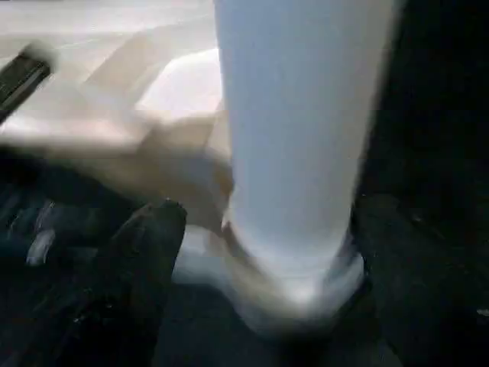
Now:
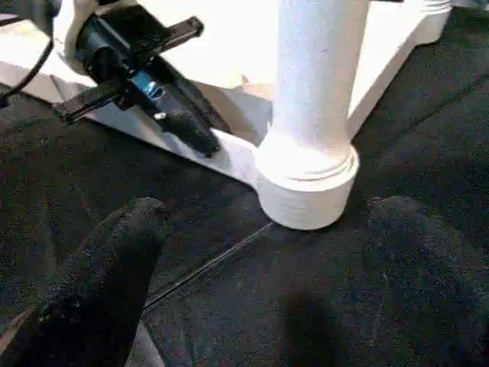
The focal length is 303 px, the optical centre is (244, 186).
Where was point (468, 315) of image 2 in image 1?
on the gripper
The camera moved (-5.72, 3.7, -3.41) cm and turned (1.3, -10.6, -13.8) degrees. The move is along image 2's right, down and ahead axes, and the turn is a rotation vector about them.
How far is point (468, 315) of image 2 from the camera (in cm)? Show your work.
Same point in image 1: it moves with the camera, so can't triangulate
Depth ≈ 5.9 cm
